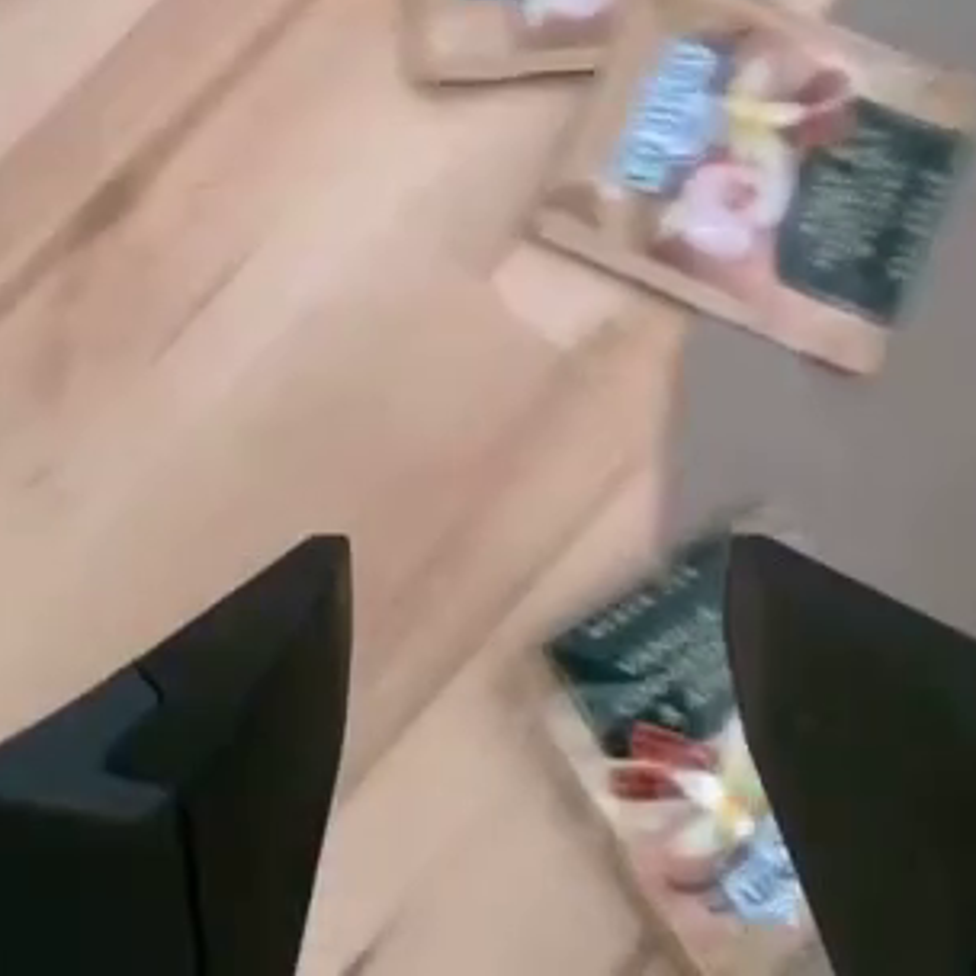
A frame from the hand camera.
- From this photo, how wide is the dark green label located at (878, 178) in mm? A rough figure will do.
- Roughly 29 mm
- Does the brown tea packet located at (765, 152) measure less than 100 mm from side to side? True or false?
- True
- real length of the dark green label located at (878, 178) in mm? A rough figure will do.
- Roughly 42 mm
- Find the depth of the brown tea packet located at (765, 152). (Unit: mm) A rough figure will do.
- Roughly 210 mm
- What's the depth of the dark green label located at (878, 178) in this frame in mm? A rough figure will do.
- Roughly 211 mm
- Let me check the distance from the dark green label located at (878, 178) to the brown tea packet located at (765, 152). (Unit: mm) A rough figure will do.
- Roughly 24 mm
